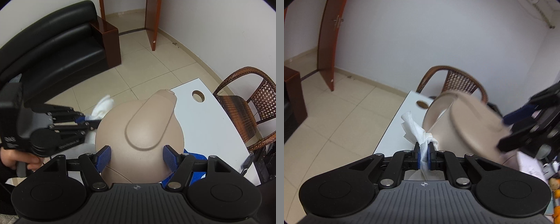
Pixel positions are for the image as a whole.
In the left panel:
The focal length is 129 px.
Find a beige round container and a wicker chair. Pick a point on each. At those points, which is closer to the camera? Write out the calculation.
Beige round container: at (145, 127), depth ~ 18.6 cm
Wicker chair: at (241, 106), depth ~ 89.6 cm
Comparison: 18.6 < 89.6
Closer: beige round container
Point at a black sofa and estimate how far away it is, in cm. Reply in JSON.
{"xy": [51, 48], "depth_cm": 120.7}
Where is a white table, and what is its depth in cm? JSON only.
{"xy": [207, 124], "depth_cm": 45.5}
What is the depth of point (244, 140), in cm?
76.2
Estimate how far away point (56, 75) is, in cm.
115.5
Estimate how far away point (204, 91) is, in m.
0.520
